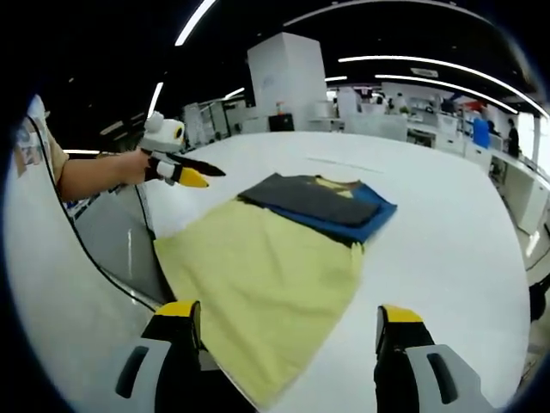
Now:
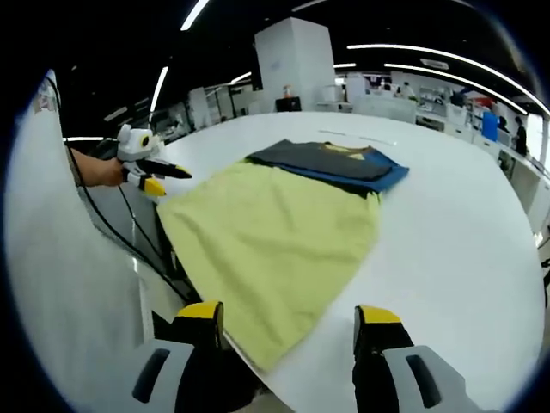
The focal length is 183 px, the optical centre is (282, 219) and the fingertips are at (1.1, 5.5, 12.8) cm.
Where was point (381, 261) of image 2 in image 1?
[359, 314]
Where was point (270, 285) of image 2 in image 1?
[261, 336]
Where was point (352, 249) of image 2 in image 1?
[335, 304]
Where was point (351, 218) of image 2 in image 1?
[335, 271]
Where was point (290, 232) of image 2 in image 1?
[278, 285]
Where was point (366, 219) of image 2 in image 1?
[349, 273]
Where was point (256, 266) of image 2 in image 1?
[248, 318]
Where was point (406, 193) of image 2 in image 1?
[392, 234]
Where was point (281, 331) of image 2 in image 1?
[272, 375]
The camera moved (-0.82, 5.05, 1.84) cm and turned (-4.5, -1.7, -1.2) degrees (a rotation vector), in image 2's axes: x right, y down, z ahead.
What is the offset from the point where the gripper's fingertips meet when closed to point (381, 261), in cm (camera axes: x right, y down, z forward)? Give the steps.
Match in image 1: (359, 314)
Lens distortion: too large to triangulate
Depth ~ 14.9 cm
Right of the camera ~ 9.1 cm
Down from the camera ~ 3.9 cm
From the fingertips = (right, down, depth) - fingertips = (9.1, 3.9, 14.9) - (1.1, 5.5, 12.8) = (8.0, -1.6, 2.1) cm
Between the fingers? no
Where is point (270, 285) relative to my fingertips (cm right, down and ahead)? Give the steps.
Match in image 1: (261, 336)
Lens distortion: too large to triangulate
Depth ~ 14.9 cm
Right of the camera ~ -1.1 cm
Down from the camera ~ 5.6 cm
From the fingertips = (right, down, depth) - fingertips = (-1.1, 5.6, 14.9) - (1.1, 5.5, 12.8) = (-2.2, 0.1, 2.1) cm
Between the fingers? no
